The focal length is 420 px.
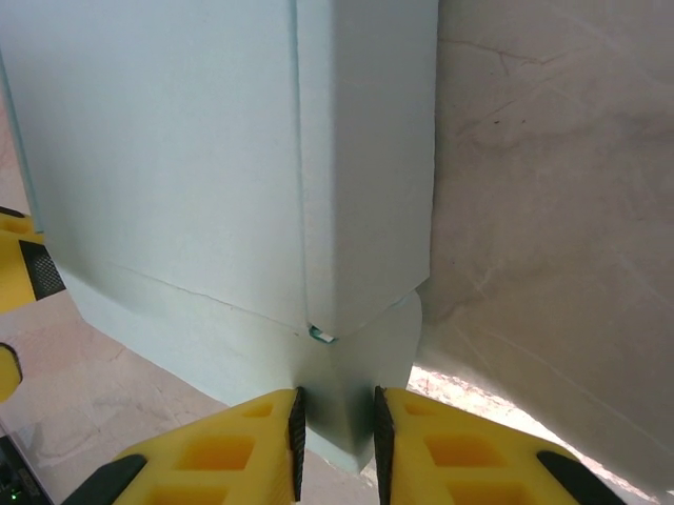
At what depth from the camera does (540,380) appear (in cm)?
9.1

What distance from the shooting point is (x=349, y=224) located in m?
0.071

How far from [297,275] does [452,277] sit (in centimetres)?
4.3

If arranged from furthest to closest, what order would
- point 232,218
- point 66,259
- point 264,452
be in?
point 66,259, point 232,218, point 264,452

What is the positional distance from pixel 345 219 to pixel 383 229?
0.012 metres

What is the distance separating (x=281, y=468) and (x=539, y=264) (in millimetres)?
65

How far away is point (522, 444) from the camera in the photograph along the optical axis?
6.3 centimetres

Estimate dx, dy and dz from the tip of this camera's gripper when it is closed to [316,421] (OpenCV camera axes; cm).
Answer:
(-0.5, 0.2, -0.2)

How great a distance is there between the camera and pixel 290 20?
6.2cm

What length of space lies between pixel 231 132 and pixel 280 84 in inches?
0.62

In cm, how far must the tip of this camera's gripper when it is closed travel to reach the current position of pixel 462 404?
3.4

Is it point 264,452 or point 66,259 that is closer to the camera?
point 264,452

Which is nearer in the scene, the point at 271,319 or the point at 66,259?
the point at 271,319

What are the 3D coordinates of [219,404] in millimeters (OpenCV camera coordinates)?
(-48, 64, 176)

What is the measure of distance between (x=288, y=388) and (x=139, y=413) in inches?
7.06

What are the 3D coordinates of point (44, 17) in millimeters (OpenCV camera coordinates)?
(-80, -66, 114)

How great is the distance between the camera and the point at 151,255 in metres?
0.113

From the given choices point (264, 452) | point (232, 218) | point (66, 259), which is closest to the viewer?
point (264, 452)

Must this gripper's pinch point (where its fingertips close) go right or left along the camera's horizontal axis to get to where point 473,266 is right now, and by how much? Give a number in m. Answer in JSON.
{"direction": "right", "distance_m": 0.032}

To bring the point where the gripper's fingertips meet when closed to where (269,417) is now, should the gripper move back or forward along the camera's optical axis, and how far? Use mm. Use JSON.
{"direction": "back", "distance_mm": 19}

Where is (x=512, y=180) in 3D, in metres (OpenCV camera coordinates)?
(0.039, -0.016, 0.088)

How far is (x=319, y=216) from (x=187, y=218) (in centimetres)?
4.0

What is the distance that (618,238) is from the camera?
0.078m

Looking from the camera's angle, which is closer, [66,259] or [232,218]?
[232,218]

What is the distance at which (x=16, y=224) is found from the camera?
0.579 ft

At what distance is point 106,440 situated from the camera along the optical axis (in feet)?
0.887

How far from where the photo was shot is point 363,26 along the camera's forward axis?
0.065 metres
